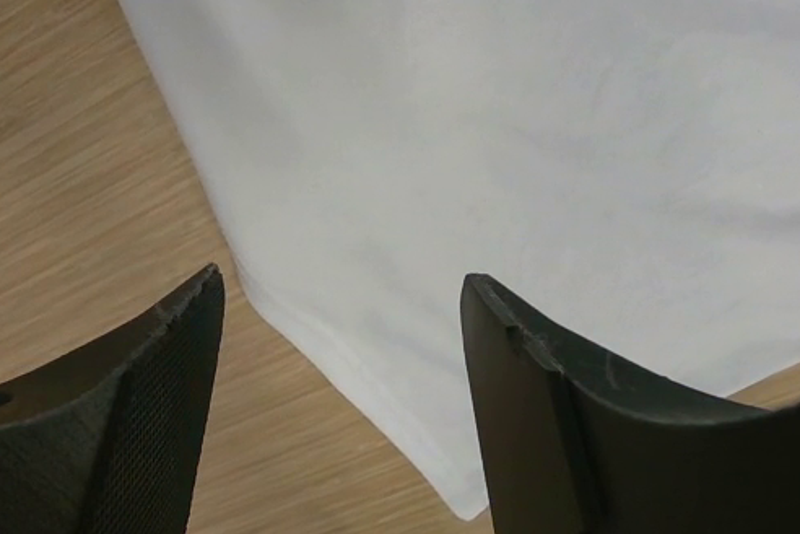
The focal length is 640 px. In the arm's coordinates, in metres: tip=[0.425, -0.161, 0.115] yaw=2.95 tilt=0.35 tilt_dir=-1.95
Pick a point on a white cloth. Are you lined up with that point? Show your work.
White cloth: at (556, 51)
Going straight down, the gripper lands at: (330, 111)
Gap right in the image ≈ 0.082 m
Gap up in the image ≈ 0.022 m
Image right, in the arm's axes = (cos(yaw), sin(yaw)) = (cos(2.95), sin(2.95)) = (-0.982, 0.190)
Image up, in the arm's axes = (-sin(yaw), cos(yaw)) = (-0.190, -0.982)
Move = gap right · image right + gap up · image up = 0.082 · (-0.982, 0.190) + 0.022 · (-0.190, -0.982) = (-0.085, -0.006) m
Goal = tip + move = (0.425, -0.161) + (-0.085, -0.006) = (0.340, -0.167) m
Length of the move = √((-0.085)² + (-0.006)²) = 0.085 m
Lined up (within 0.02 m)? 0.085 ≥ 0.02, so no
